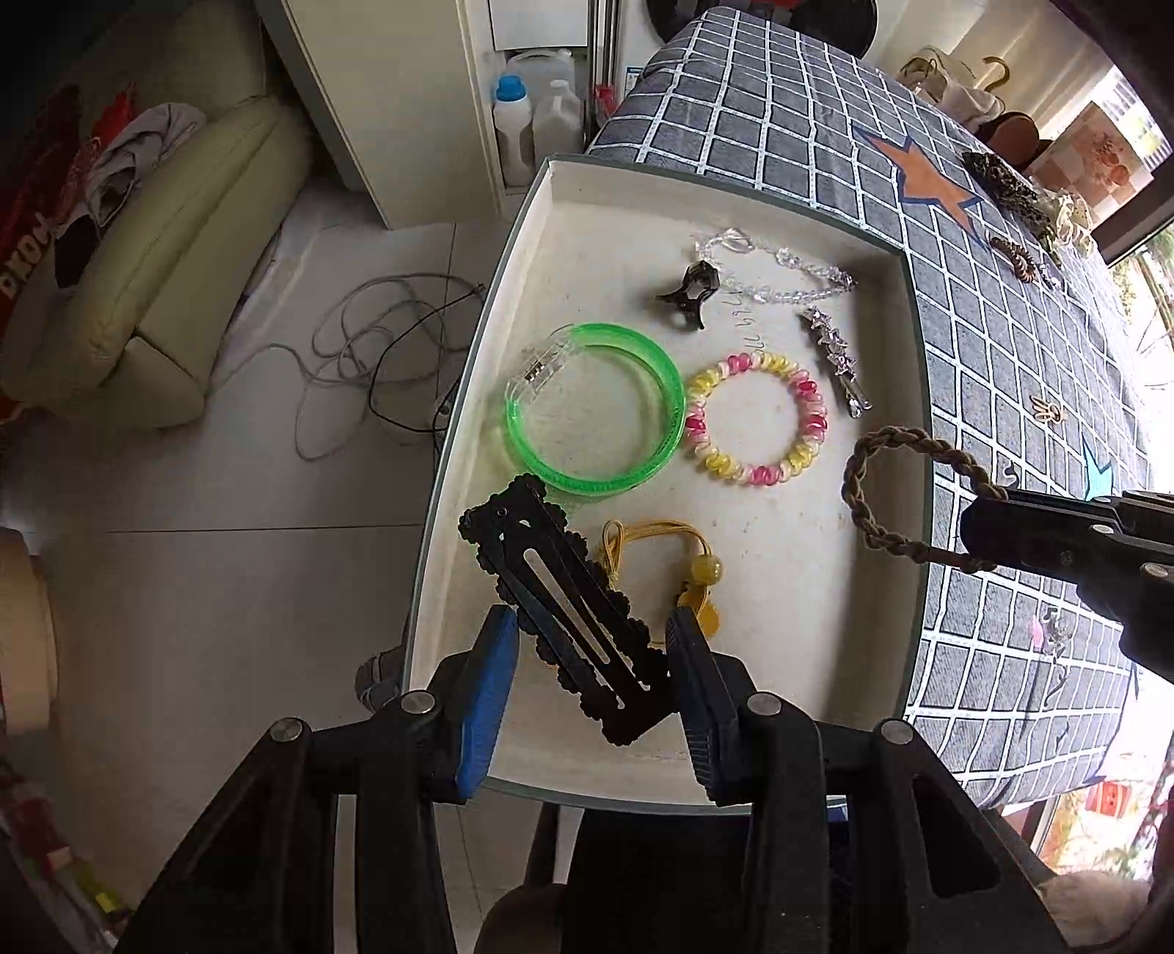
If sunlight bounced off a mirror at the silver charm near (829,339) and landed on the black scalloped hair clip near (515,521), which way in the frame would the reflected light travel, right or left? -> Left.
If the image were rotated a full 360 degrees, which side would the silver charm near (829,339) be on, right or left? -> Right.
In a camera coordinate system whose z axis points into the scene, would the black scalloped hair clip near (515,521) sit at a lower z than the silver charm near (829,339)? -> Yes.
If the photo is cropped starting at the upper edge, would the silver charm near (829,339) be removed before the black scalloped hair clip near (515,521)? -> Yes.
